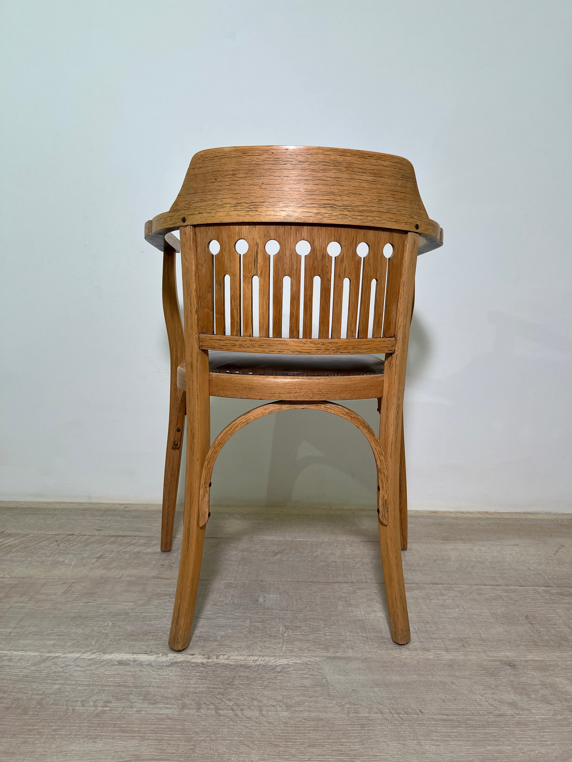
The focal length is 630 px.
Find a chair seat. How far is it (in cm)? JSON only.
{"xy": [291, 376], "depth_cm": 109.4}
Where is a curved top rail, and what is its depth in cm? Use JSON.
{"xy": [299, 191], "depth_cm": 101.4}
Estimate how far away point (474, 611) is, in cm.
127.8
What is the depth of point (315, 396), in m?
1.098
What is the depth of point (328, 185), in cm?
102.0
